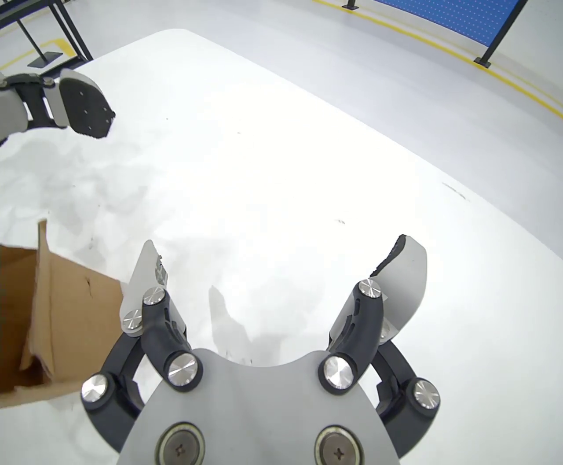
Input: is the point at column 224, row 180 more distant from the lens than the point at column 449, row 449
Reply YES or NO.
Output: YES.
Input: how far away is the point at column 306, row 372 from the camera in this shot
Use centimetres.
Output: 6
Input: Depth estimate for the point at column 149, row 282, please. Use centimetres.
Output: 9
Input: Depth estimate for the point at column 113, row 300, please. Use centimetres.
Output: 18
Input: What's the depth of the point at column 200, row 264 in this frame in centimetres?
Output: 21
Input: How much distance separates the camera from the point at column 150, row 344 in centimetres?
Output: 7
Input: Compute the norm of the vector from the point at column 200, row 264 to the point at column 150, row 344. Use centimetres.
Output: 14
